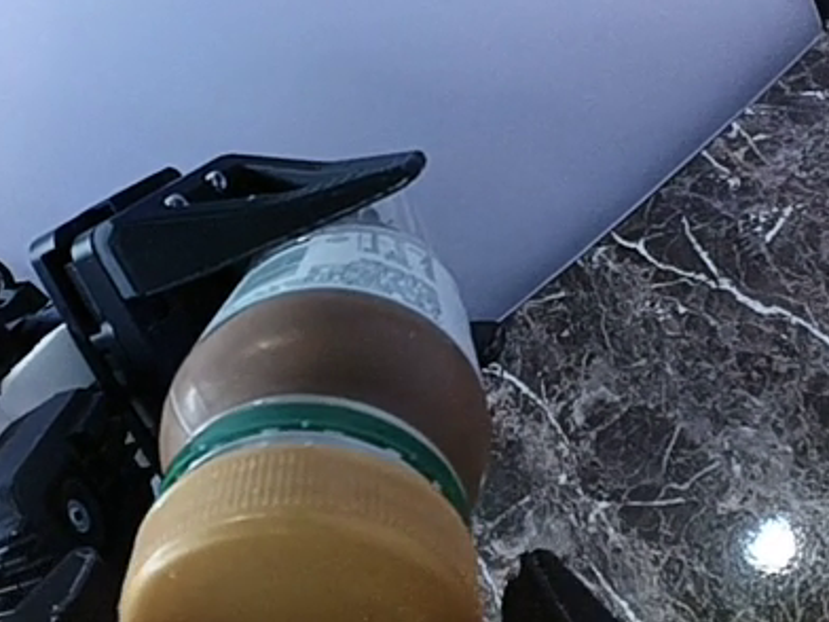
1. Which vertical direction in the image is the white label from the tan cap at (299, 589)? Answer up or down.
Up.
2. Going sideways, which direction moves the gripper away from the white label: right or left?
Left.
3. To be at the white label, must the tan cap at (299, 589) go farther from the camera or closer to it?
Farther.
